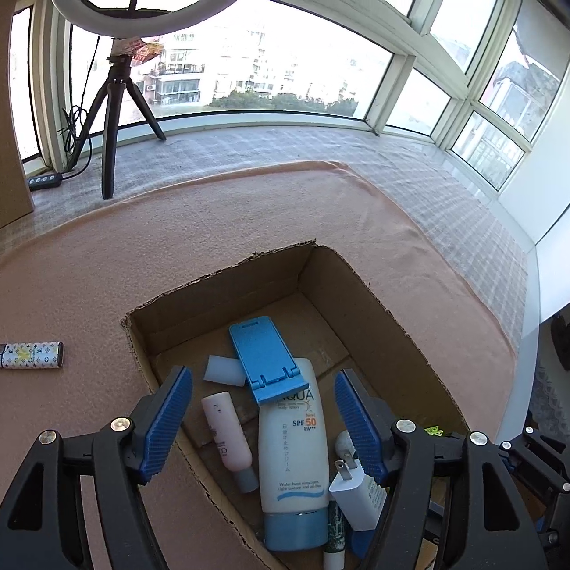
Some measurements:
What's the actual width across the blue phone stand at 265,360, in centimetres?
3.7 cm
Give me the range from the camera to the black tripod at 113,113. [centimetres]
23.9 cm
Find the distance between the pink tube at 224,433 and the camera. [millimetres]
156 mm
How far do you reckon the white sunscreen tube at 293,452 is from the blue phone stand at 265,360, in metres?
0.068 m
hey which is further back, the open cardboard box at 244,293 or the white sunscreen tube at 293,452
The open cardboard box
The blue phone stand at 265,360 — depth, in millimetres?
190 mm
